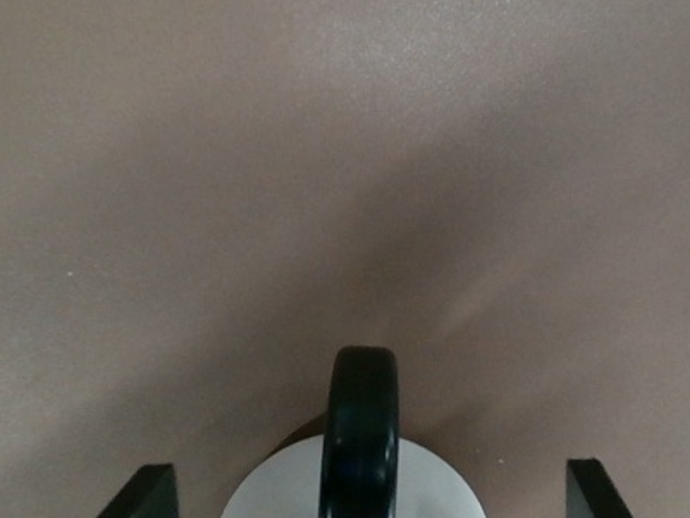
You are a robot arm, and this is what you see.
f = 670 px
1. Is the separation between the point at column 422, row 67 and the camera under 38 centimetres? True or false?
True.
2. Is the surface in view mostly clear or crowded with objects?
The surface is mostly clear.
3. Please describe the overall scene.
The photo shows a plain brownish surface with soft shadows and patches of light across it. At the bottom edge, a white rounded object with a glossy black handle is partly visible. The dark tips of the gripper appear on either side of it.
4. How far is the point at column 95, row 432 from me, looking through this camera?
Roughly 22.2 centimetres.
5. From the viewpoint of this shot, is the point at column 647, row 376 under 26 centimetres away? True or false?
True.
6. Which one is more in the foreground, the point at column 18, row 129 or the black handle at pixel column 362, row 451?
The black handle at pixel column 362, row 451.
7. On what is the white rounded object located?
The white rounded object is on a plain brownish surface.
